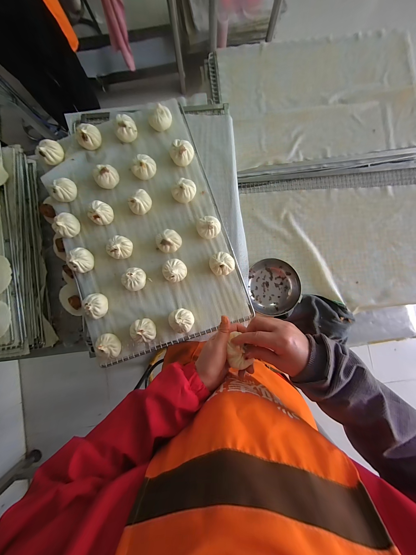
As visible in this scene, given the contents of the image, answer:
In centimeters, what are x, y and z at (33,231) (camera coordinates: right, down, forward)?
(-53.9, -14.3, 59.1)

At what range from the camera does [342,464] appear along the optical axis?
8.53 inches

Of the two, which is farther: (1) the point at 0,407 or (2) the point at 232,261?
(1) the point at 0,407

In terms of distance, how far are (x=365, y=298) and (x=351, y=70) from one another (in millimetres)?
685

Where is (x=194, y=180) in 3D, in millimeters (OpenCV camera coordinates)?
(-35, -246, 484)

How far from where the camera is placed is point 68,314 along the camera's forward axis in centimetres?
59.7

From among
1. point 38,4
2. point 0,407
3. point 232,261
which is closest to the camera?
point 232,261

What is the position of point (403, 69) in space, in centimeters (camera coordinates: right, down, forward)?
(58.9, -62.5, 57.6)

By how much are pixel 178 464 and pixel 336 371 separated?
0.737 ft

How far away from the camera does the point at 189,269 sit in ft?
1.558

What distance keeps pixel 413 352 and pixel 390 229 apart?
1411 mm

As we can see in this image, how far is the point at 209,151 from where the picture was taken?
1.650ft

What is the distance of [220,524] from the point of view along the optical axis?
0.470ft

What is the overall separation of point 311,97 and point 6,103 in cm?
139.5

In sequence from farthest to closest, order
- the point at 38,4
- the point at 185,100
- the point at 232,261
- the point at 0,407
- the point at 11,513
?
the point at 0,407
the point at 38,4
the point at 185,100
the point at 232,261
the point at 11,513

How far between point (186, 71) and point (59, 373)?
7.847ft

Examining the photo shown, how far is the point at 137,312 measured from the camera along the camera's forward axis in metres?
0.471

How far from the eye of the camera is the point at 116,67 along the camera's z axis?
1.289 m

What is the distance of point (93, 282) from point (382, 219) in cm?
81.3

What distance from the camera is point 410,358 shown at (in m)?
1.360

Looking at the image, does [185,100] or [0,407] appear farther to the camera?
[0,407]

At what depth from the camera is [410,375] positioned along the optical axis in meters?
1.367

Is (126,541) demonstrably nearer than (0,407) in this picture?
Yes
